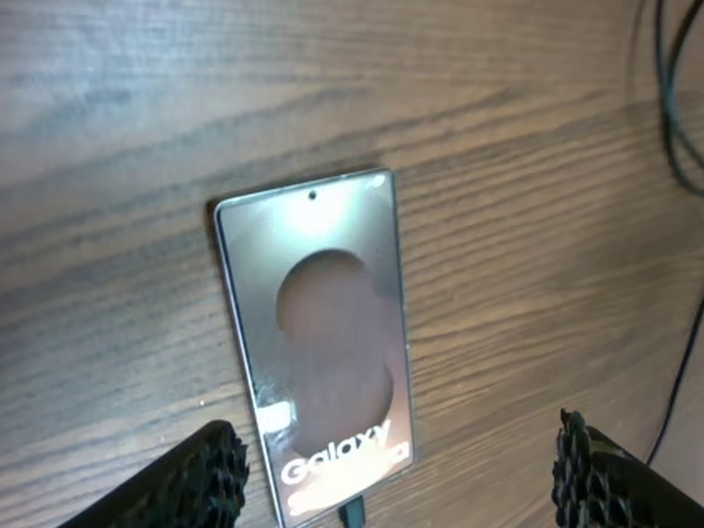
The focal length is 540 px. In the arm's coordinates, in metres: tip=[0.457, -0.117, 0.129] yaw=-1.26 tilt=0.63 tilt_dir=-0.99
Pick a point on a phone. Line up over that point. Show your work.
Phone: at (308, 234)
Spot straight below the gripper: (196, 259)
Error right in the picture ≈ 0.041 m
Error up in the picture ≈ 0.007 m
Picture right, in the arm's axes = (cos(yaw), sin(yaw)) = (cos(-1.26), sin(-1.26)) = (0.306, -0.952)
Picture up, in the arm's axes = (-sin(yaw), cos(yaw)) = (0.952, 0.306)
Move = error right × picture right + error up × picture up = 0.041 × (0.306, -0.952) + 0.007 × (0.952, 0.306) = (0.019, -0.037) m
Goal = tip + move = (0.457, -0.117) + (0.019, -0.037) = (0.476, -0.154) m
Length of the move = √(0.019² + (-0.037)²) = 0.042 m
Lined up before moving (within 0.02 m)? 0.042 ≥ 0.02, so no
